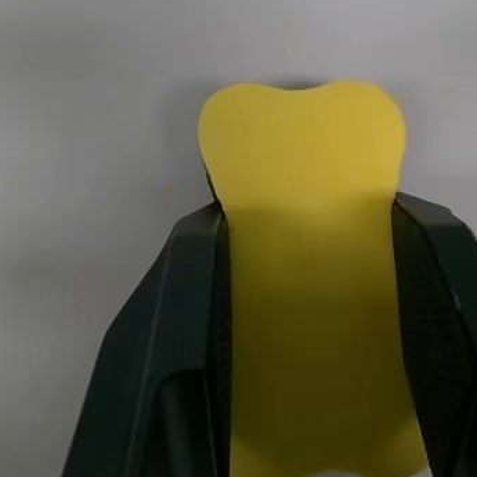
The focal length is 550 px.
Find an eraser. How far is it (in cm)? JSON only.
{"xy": [304, 253], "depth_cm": 8.8}
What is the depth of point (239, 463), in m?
0.08
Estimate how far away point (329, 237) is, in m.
0.09
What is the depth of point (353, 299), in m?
0.09
